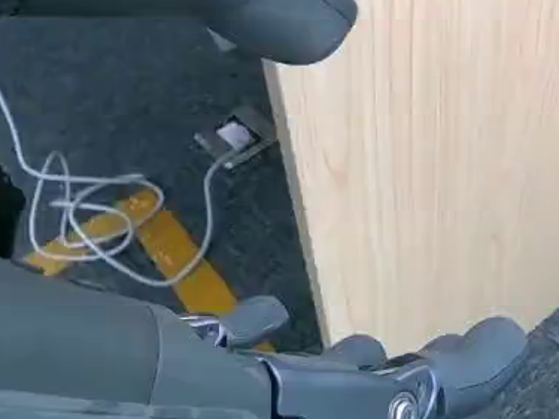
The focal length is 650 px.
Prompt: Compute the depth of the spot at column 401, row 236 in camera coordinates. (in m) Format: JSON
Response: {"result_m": 0.48}

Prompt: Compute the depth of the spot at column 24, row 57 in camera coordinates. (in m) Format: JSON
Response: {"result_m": 1.36}

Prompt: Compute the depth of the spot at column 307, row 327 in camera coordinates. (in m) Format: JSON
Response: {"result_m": 0.91}

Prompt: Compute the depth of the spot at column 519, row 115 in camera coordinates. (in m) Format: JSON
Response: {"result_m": 0.47}

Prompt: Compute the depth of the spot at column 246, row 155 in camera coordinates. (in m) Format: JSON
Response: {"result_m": 1.13}

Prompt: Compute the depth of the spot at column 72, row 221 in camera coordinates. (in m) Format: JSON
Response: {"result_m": 1.08}

